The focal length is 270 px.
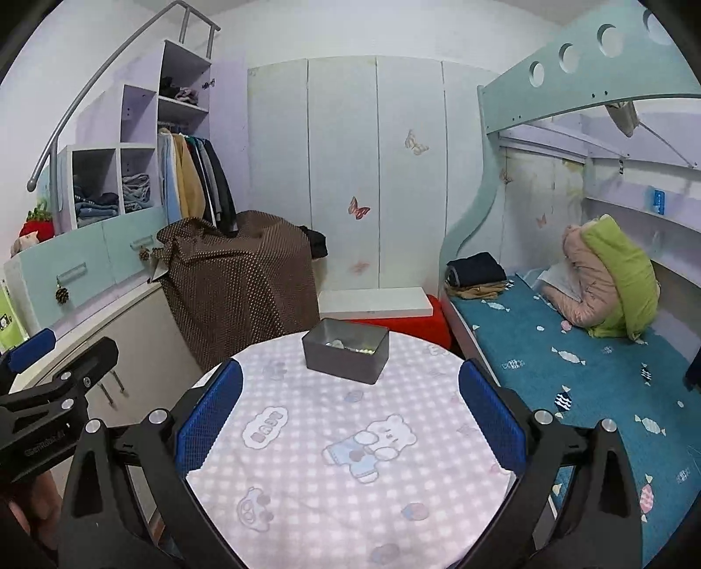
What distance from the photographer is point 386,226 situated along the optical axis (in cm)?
155.0

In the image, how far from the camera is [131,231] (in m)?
0.782

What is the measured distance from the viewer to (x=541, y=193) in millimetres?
1372

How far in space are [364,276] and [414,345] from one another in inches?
44.09

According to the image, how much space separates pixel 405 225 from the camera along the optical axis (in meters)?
1.539

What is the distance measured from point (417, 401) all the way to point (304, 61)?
1.748 meters

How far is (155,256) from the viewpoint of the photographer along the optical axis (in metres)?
0.842

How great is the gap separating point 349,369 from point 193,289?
0.757 meters

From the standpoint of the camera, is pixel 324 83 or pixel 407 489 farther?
pixel 324 83

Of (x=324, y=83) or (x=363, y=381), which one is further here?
(x=324, y=83)

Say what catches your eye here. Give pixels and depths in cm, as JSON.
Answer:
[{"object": "open grey rectangular metal tin", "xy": [346, 356], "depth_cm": 45.8}, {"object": "pink-checked cartoon cloth", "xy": [350, 460], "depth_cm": 31.2}]

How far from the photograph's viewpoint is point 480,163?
4.471ft

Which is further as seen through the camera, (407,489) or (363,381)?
(363,381)

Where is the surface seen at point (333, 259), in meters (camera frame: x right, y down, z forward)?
(-0.103, -0.157, 1.637)

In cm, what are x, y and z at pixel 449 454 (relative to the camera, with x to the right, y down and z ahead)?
(13.6, 23.3, 30.1)

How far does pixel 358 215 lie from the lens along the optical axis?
1.536 m

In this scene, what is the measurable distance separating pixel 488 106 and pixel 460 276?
101.0cm

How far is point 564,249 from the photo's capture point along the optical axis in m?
1.167
